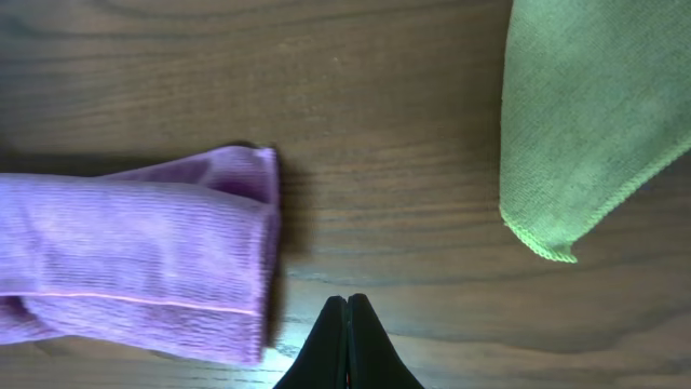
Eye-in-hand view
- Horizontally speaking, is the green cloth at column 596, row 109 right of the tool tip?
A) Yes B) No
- A)
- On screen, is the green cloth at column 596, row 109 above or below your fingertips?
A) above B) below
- A)
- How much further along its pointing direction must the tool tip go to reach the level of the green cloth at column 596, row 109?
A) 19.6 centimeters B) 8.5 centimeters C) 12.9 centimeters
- B)
